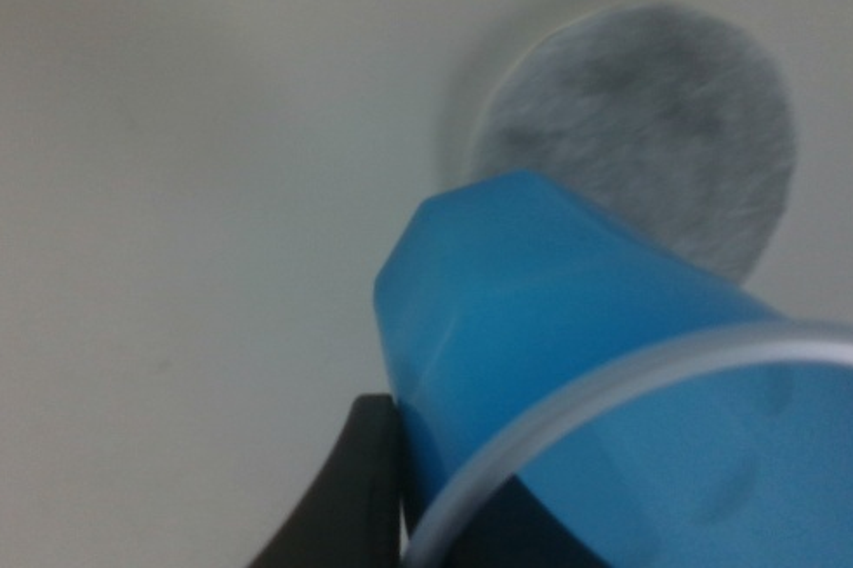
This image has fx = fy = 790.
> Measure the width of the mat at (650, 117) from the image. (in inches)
Close to 2.5 inches.
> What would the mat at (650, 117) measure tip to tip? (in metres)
Estimated 0.089 metres.
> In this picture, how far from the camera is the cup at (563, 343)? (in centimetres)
17.3 centimetres, roughly.
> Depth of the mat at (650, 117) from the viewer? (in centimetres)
Roughly 23.3 centimetres.
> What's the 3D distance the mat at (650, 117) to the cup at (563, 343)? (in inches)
That's roughly 3.7 inches.
